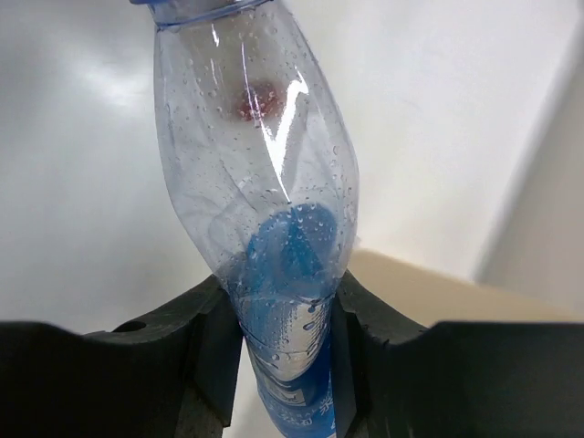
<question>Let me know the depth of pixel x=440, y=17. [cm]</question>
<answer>39.1 cm</answer>
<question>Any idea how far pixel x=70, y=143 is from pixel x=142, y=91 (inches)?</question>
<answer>2.2 in</answer>
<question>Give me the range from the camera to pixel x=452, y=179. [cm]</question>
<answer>48.0 cm</answer>
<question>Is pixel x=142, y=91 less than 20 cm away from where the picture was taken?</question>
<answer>no</answer>
